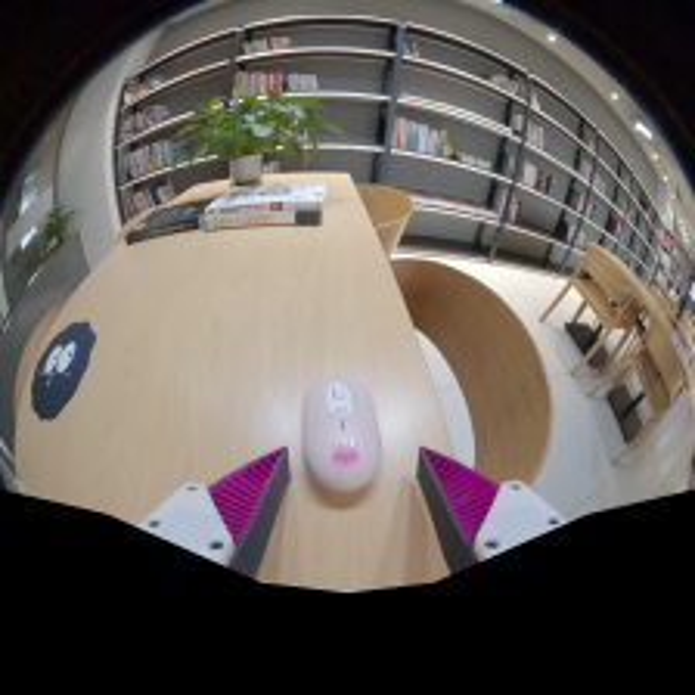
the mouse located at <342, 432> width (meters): 0.055
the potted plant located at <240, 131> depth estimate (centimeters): 46.3
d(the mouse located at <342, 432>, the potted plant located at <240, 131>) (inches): 27.6
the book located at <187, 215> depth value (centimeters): 51.6
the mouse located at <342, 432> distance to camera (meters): 0.186
